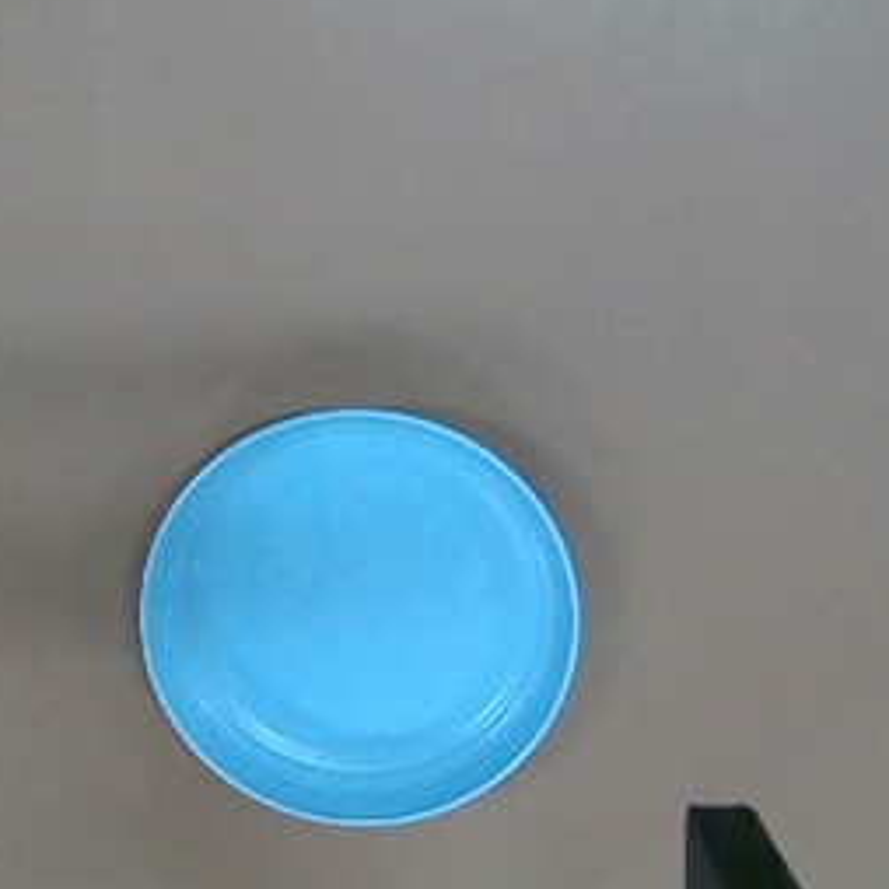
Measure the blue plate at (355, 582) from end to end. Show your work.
Real span ≈ 19.7 cm
Edges: (141, 617), (579, 617)
Span in the image = 579 − 141 = 438 px
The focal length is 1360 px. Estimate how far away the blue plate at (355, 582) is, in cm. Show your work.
Distance from the camera = focal length × real span ÷ span in the image = 1360 × 19.7 ÷ 438 = 61.2 cm
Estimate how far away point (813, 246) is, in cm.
59.7
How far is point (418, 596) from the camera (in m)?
0.624
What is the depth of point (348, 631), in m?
0.628
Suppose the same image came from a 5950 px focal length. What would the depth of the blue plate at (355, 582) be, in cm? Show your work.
Distance from the camera = focal length × real span ÷ span in the image = 5950 × 19.7 ÷ 438 = 267.6 cm
